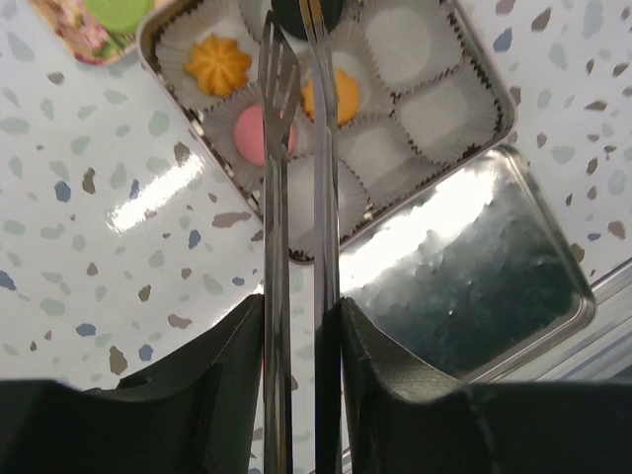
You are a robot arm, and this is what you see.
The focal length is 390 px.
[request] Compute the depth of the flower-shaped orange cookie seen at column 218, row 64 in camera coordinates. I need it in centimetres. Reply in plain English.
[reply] The z-distance from the camera to the flower-shaped orange cookie seen at column 218, row 64 is 26.2 centimeters.
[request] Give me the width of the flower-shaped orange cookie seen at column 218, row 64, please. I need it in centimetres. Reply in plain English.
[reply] The real-world width of the flower-shaped orange cookie seen at column 218, row 64 is close to 3.7 centimeters.
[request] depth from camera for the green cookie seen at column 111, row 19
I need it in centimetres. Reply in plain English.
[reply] In this image, the depth of the green cookie seen at column 111, row 19 is roughly 26.0 centimeters.
